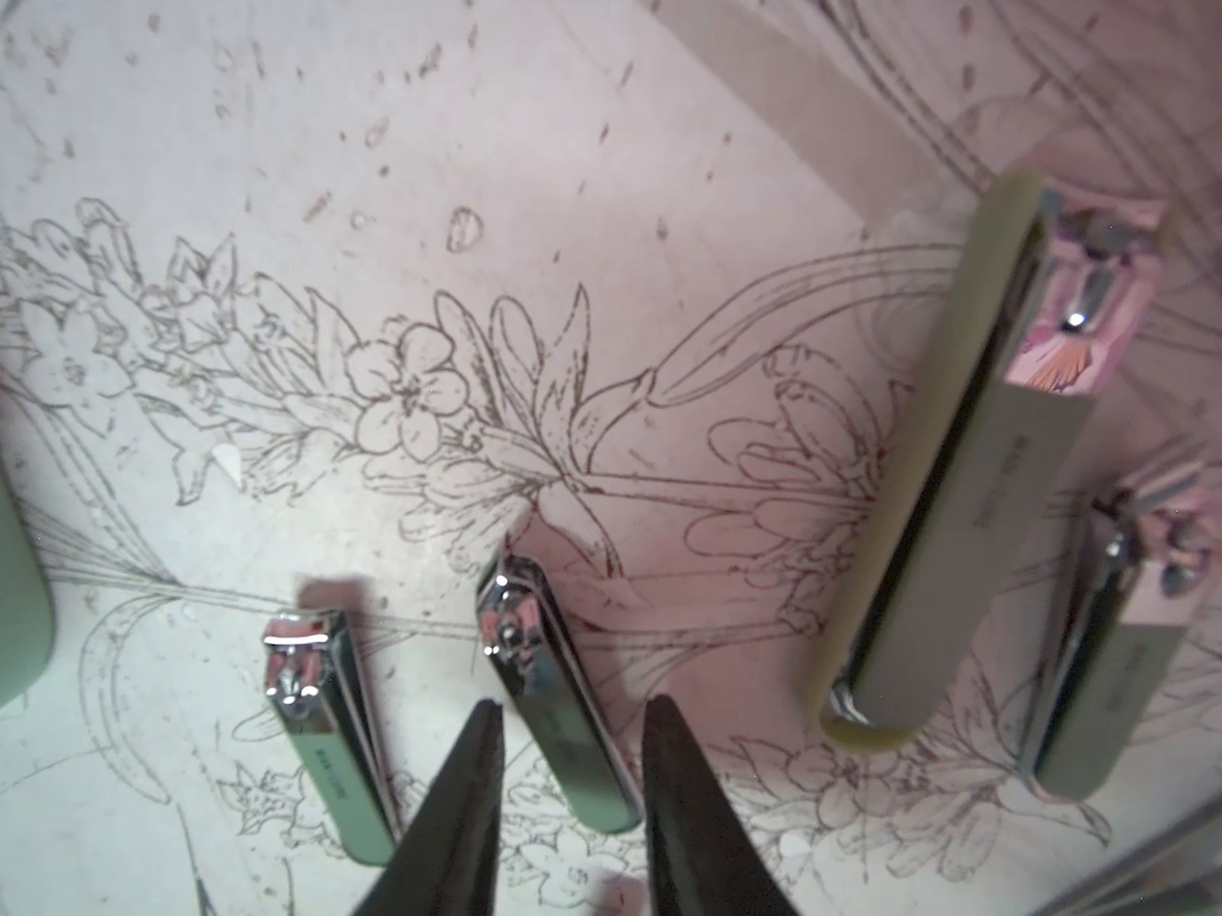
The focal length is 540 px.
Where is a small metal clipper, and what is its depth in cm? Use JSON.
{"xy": [541, 679], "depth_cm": 8.9}
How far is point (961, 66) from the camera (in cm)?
7.3
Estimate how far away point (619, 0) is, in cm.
7.6
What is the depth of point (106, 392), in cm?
9.7
